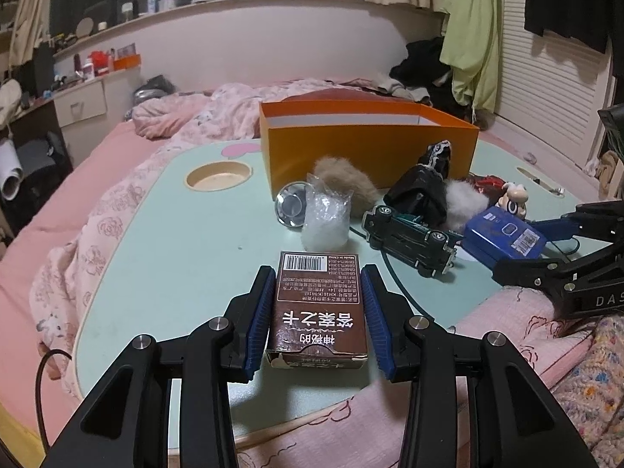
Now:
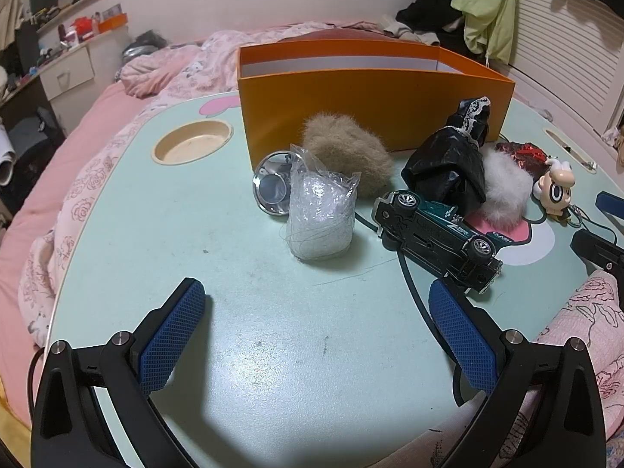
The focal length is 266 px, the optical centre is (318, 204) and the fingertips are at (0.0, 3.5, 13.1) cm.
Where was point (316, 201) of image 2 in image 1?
[324, 209]
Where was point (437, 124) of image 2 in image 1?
[411, 163]
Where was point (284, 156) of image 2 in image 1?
[301, 184]
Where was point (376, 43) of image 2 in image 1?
[369, 103]
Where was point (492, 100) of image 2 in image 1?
[455, 143]
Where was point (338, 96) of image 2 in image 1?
[338, 144]
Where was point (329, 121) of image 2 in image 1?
[332, 161]
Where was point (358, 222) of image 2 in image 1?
[352, 233]
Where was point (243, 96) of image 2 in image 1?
[269, 141]
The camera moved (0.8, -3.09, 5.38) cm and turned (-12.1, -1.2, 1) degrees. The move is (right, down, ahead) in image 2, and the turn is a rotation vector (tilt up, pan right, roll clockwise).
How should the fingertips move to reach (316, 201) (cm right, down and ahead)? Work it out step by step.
Same point in image 1: (324, 209)
Lens distortion: small
With the camera's turn undone = (324, 209) rotated by (12.1, 1.2, -1) degrees = (329, 152)
Disparity in y = 152 - 201 = -49 px
Pixels from centre = 152 - 204 = -52 px
Depth = (focal length × move down - pixels from centre × move ahead) / disparity = (266 × (-3.09) - (-52) × 5.38) / (-49) = (-821.94 - (-279.76)) / (-49) = -542.18 / (-49) = 11.1 cm
Right of the camera = (x - centre x) × depth / focal length = (316 - 318) × 11.1 / 266 = -0.1 cm
Down from the camera = (y - centre y) × depth / focal length = (201 - 204) × 11.1 / 266 = -0.1 cm
From the fingertips = (right, down, depth) - fingertips = (-0.1, -0.1, 11.1) - (0.0, 3.5, 13.1) = (-0.1, -3.6, -2.0) cm
Between the fingers? no
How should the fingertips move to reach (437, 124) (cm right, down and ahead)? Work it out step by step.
Same point in image 1: (411, 163)
Lens distortion: too large to triangulate
Depth by eye ≈ 18.7 cm
Right of the camera ≈ 9.4 cm
Down from the camera ≈ -6.3 cm
From the fingertips = (right, down, depth) - fingertips = (9.4, -6.3, 18.7) - (0.0, 3.5, 13.1) = (9.4, -9.8, 5.6) cm
Between the fingers? no
